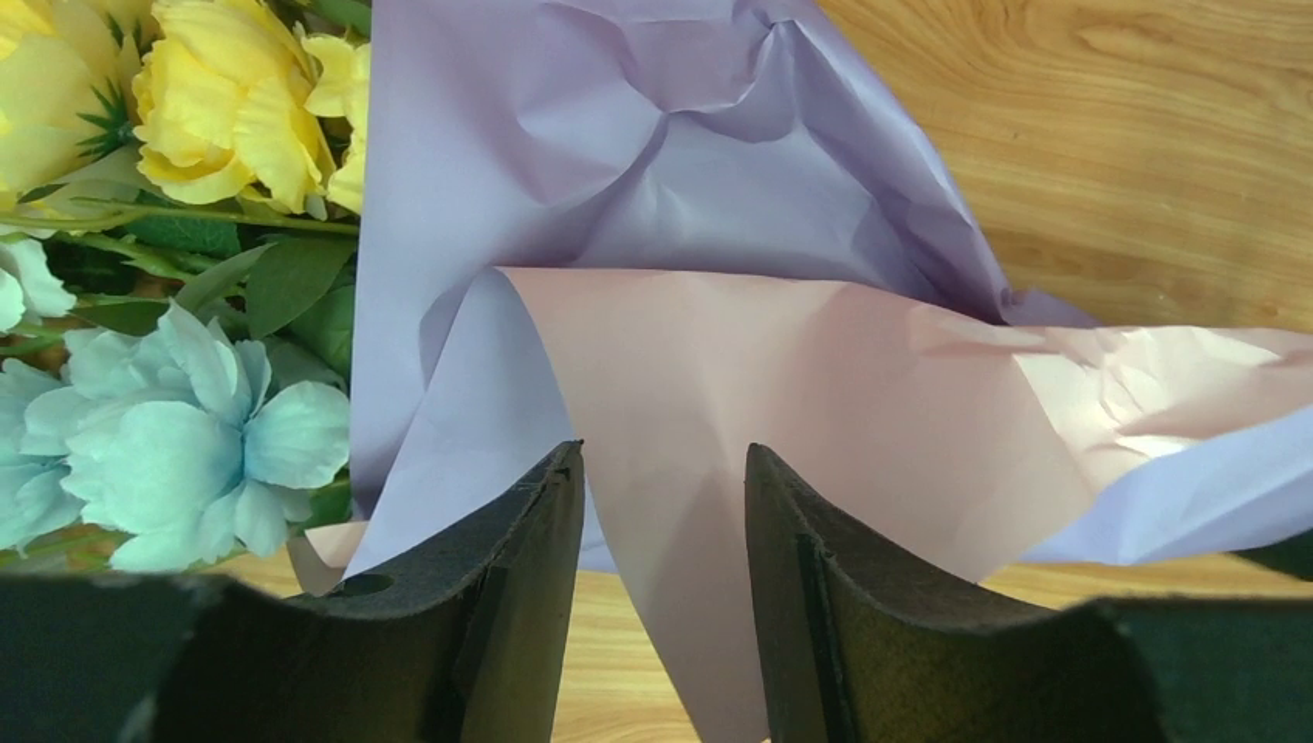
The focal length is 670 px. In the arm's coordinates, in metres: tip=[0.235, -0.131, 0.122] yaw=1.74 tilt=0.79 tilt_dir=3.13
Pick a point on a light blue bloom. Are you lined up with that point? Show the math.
Light blue bloom: at (200, 441)
Where the gripper would land if it went straight down: (652, 445)
Error right in the picture ≈ -0.108 m
Error up in the picture ≈ -0.001 m
Picture right, in the arm's axes = (cos(yaw), sin(yaw)) = (cos(1.74), sin(1.74)) = (-0.168, 0.986)
Picture up, in the arm's axes = (-sin(yaw), cos(yaw)) = (-0.986, -0.168)
Move = error right * picture right + error up * picture up = -0.108 * (-0.168, 0.986) + (-0.001) * (-0.986, -0.168) = (0.019, -0.106) m
New position = tip + move = (0.235, -0.131) + (0.019, -0.106) = (0.254, -0.237) m
Distance to move = sqrt(0.019^2 + (-0.106)^2) = 0.108 m
Lined up (within 0.02 m)? 0.108 >= 0.02, so no
